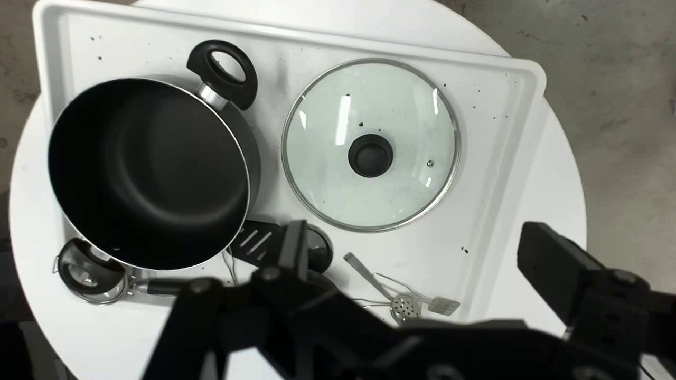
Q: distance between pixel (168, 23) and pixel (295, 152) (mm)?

232 millimetres

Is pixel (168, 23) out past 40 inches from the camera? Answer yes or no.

No

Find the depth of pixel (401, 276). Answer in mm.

605 millimetres

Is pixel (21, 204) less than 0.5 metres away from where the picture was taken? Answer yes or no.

No

